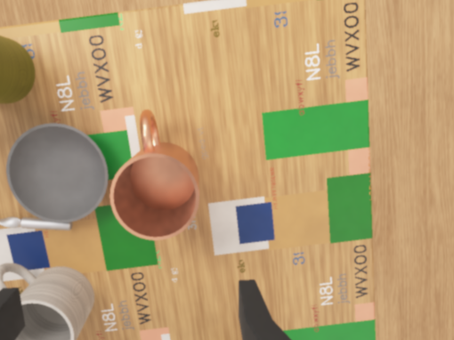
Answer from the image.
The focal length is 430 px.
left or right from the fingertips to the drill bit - Left
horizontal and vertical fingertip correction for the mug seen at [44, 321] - Left 15.8 cm and down 19.5 cm
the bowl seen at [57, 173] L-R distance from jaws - Left 13.0 cm
